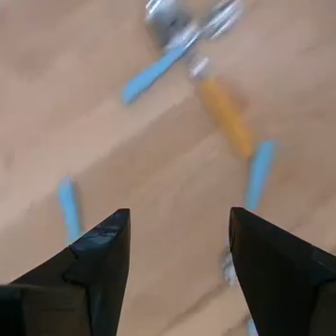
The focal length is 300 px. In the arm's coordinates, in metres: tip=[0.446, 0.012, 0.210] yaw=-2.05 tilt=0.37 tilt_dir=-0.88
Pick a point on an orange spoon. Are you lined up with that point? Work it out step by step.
Orange spoon: pixel (226, 114)
Spot straight below the gripper: (128, 187)
Offset right in the image: about 0.104 m
Offset up in the image: about 0.078 m
Image right, in the arm's axes = (cos(yaw), sin(yaw)) = (cos(-2.05), sin(-2.05)) = (-0.461, -0.887)
Image up, in the arm's axes = (-sin(yaw), cos(yaw)) = (0.887, -0.461)
Move = offset right * image right + offset up * image up = 0.104 * (-0.461, -0.887) + 0.078 * (0.887, -0.461) = (0.021, -0.128) m
New position = tip + move = (0.446, 0.012) + (0.021, -0.128) = (0.467, -0.116) m
Distance to move = sqrt(0.021^2 + (-0.128)^2) = 0.130 m
Lined up (within 0.02 m)? 0.130 >= 0.02, so no
